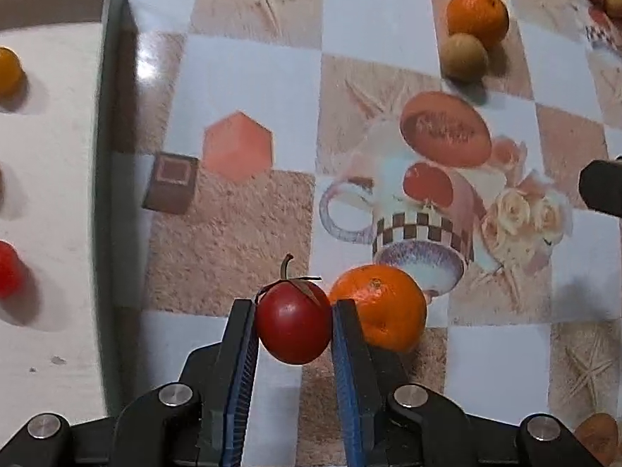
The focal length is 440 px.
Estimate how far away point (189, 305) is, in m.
0.164
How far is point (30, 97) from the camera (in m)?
0.168
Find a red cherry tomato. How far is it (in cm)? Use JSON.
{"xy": [293, 322], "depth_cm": 11.0}
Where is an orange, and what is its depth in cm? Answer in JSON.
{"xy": [379, 306], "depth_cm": 14.8}
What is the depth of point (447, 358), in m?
0.177
